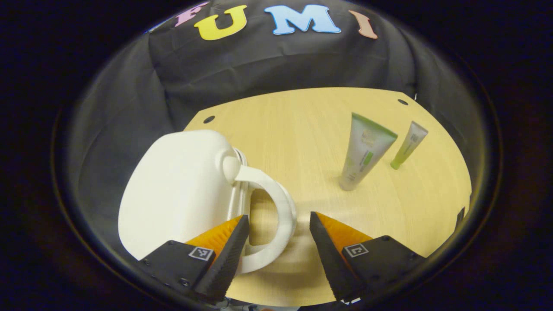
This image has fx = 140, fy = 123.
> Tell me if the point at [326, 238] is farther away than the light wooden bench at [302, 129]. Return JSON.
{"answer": false}
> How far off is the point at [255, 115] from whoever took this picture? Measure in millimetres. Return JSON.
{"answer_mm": 455}
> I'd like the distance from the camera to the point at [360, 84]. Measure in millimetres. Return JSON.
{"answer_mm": 690}
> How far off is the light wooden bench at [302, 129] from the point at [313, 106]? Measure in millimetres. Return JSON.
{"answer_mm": 146}
